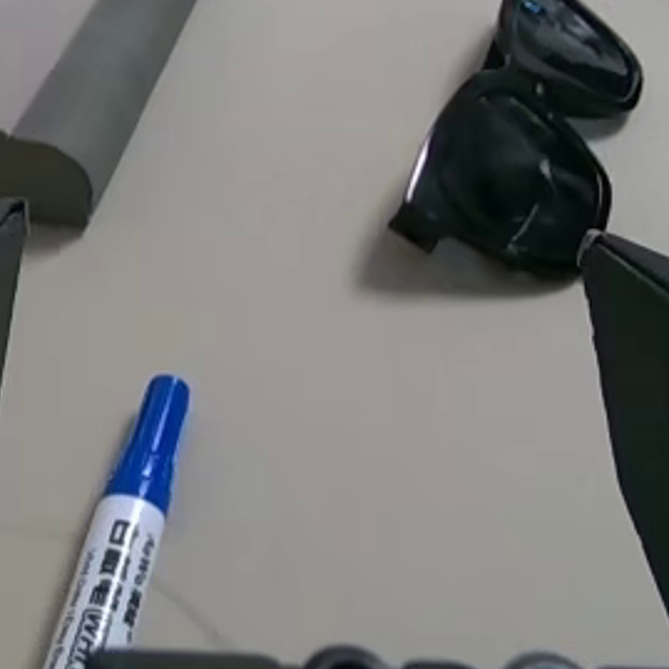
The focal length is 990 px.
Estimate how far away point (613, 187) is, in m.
0.292
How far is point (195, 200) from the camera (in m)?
0.281
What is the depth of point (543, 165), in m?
0.276
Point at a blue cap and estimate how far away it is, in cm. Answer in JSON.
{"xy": [145, 471], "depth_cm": 20.1}
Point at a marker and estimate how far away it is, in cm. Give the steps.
Position in the image: (110, 580)
Edges: (72, 578), (140, 601)
Apparent size = √((140 - 72)² + (601 - 578)²) = 72 px
Actual size ≈ 1.3 cm
Distance = focal length · actual size / apparent size = 990 · 1.3 / 72 = 17.9 cm
